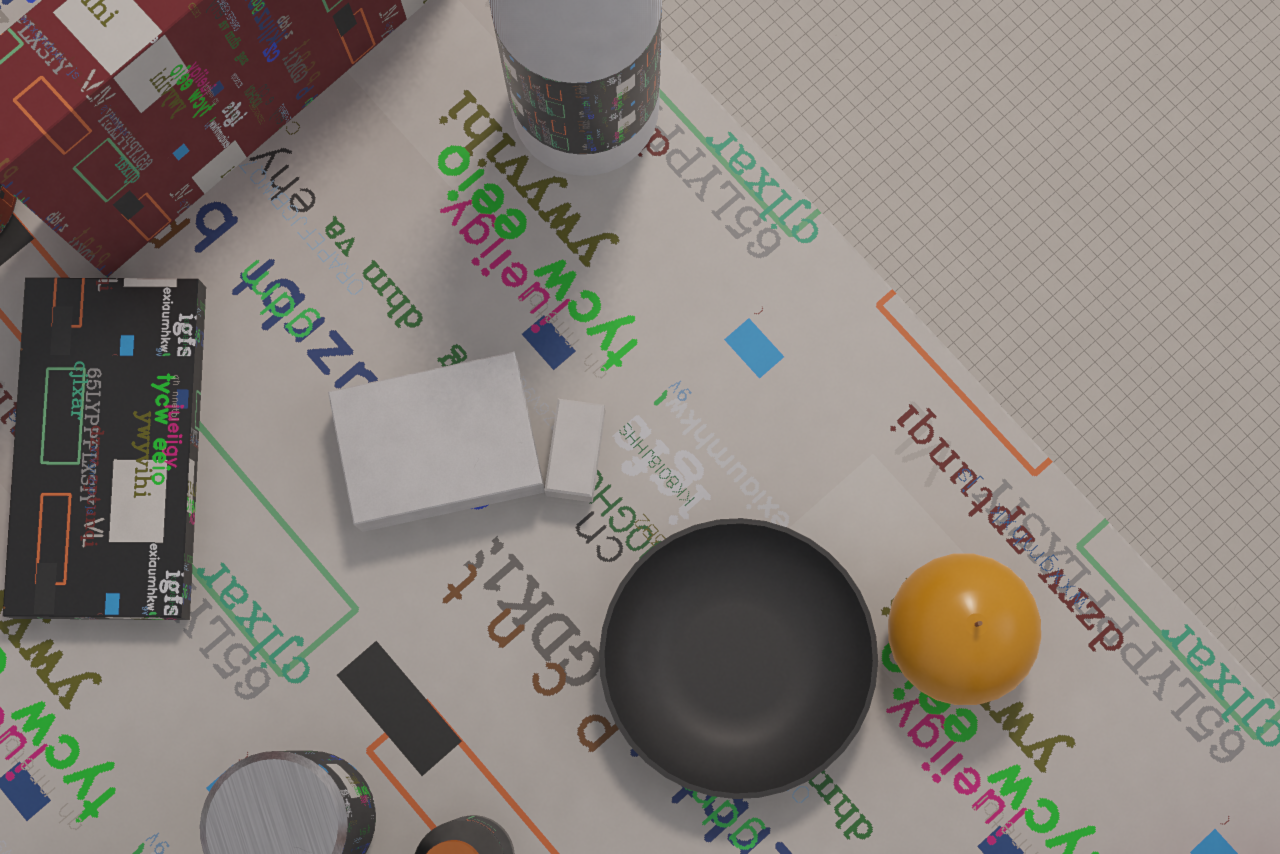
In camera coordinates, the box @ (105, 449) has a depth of 1046 millimeters.
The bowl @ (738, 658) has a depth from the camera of 1043 millimeters.
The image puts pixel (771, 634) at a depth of 1045 millimeters.
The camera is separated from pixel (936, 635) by 978 millimeters.
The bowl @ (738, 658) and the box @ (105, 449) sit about 376 millimeters from each other.
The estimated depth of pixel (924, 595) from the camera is 988 millimeters.
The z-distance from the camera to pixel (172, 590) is 1032 millimeters.
